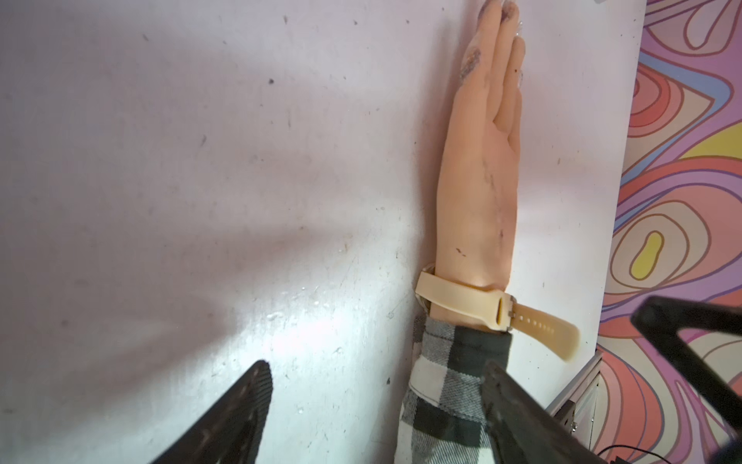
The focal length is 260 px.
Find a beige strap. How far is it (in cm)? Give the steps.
Location: (490, 306)
Opposite edges: (490, 328), (506, 293)
Apparent span = sqrt((506 - 490)^2 + (328 - 293)^2) = 38 px
True span ≈ 2.2 cm
Distance from the camera = focal length * true span / apparent span = 260 * 2.2 / 38 = 15.1 cm
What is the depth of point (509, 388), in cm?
7.8
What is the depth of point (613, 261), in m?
0.555
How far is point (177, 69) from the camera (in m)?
0.086
